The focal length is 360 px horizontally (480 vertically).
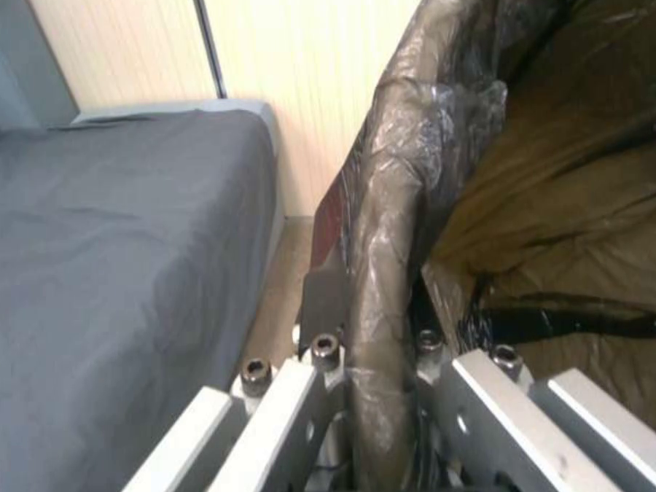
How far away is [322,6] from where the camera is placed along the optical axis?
73.5cm

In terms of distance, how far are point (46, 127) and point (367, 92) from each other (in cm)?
80.1

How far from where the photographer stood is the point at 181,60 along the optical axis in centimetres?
84.8

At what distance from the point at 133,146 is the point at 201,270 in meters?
0.363

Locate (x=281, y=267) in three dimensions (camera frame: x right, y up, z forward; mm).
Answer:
(-119, -42, 920)

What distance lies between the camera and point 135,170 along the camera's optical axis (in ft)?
2.209

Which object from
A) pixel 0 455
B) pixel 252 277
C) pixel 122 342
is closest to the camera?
pixel 0 455

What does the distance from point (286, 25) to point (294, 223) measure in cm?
40.5

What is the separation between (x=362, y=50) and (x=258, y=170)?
29.5 cm

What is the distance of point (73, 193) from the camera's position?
0.648 metres

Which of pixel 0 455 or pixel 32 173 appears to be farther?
pixel 32 173

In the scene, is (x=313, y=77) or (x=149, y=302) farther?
(x=313, y=77)

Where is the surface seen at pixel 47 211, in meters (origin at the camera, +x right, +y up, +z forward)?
(-0.490, 0.045, 0.617)

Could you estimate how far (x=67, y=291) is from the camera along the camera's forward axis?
47.2cm

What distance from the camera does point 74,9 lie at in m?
0.825

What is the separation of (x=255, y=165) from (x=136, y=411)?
42.4 centimetres

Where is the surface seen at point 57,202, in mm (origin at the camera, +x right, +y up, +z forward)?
(-483, 58, 631)

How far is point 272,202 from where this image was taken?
0.839 m

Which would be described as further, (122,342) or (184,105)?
(184,105)

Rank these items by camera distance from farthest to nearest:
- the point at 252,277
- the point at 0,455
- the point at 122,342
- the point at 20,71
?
the point at 20,71 → the point at 252,277 → the point at 122,342 → the point at 0,455

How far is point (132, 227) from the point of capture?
1.815 feet

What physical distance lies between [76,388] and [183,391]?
13.3 cm

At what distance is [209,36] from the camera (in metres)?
0.807
